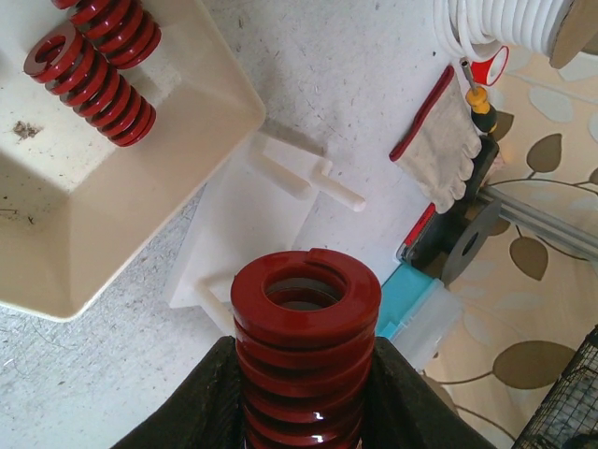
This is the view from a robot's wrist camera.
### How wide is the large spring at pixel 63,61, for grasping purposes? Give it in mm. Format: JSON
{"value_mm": 27}

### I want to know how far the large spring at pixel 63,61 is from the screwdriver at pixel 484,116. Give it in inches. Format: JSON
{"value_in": 21.4}

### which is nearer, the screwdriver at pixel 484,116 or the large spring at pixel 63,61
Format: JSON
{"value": "large spring"}

